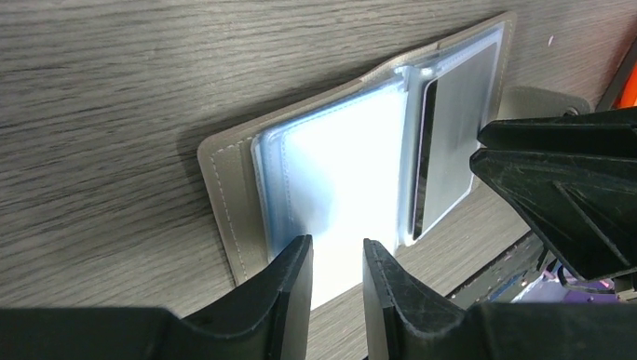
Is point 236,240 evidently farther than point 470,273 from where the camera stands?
No

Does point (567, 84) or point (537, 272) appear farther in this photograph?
point (537, 272)

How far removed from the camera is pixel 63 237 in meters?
0.104

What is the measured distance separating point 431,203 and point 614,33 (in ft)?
0.703

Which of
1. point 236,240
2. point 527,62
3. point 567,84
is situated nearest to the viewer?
point 236,240

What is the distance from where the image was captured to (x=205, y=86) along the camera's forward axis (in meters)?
0.109

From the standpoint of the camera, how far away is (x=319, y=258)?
165 mm

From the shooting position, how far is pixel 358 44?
13.5 centimetres

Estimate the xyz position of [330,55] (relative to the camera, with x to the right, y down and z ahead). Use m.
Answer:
(0.004, -0.040, 0.130)

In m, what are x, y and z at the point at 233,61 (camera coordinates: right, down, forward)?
(-0.023, -0.032, 0.111)

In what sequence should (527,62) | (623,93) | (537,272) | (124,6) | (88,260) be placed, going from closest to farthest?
(124,6) < (88,260) < (527,62) < (623,93) < (537,272)

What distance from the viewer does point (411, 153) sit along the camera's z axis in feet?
0.554

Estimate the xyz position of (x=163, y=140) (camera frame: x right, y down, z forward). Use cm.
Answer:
(-4.0, -1.0, 10.8)

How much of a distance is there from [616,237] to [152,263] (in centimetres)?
18.4

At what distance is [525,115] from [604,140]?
4.5 centimetres

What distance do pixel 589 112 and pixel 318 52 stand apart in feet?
0.503

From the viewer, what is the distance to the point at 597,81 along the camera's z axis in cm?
30.6

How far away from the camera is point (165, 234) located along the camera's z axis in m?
0.122

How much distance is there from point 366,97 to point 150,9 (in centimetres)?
7.2

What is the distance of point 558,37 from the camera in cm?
22.7

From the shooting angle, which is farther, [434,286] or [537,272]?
[537,272]

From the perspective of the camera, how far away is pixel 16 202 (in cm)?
9.3

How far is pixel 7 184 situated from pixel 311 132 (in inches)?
3.10
